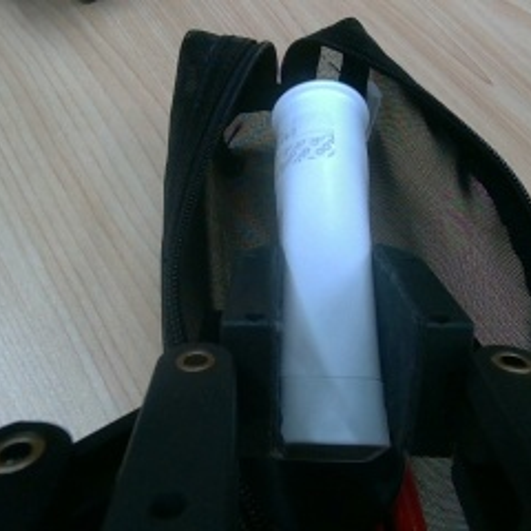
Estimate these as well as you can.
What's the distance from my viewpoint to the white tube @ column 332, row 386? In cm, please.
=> around 9.0 cm
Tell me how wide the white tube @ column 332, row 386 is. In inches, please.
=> around 0.7 in
